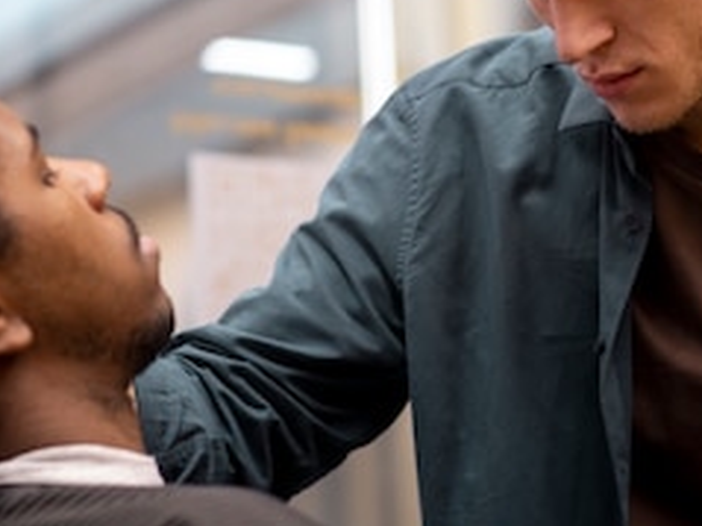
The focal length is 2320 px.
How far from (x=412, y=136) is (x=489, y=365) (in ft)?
0.63

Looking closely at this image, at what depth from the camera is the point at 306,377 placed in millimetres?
1698

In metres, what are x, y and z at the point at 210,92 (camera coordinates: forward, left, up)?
(2.64, 0.16, 0.19)

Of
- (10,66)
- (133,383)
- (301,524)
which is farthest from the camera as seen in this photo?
(10,66)

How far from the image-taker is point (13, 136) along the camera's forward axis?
139 cm

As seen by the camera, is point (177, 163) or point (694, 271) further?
point (177, 163)

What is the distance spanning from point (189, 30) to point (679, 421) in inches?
44.9

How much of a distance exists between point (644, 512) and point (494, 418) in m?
0.13

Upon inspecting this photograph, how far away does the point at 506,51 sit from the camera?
5.96 feet

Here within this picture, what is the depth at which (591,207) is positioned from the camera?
1.72 metres

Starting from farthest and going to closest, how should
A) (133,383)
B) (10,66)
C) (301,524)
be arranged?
(10,66) → (133,383) → (301,524)

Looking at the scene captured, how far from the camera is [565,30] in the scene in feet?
5.30

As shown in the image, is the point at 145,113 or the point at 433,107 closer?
the point at 433,107

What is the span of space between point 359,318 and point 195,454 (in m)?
0.21

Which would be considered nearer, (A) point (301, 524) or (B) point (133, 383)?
(A) point (301, 524)

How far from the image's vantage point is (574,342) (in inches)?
66.9

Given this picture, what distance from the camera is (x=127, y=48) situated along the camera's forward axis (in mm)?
2581

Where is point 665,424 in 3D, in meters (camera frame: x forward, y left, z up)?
(1.64, -0.22, -0.12)

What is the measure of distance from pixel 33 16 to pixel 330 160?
15.0 inches

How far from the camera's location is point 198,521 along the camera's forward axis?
1253mm

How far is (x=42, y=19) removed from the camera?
8.36 ft

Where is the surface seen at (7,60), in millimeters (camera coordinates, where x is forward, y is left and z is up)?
(2526, 368, 218)

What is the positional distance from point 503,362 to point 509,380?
14 millimetres
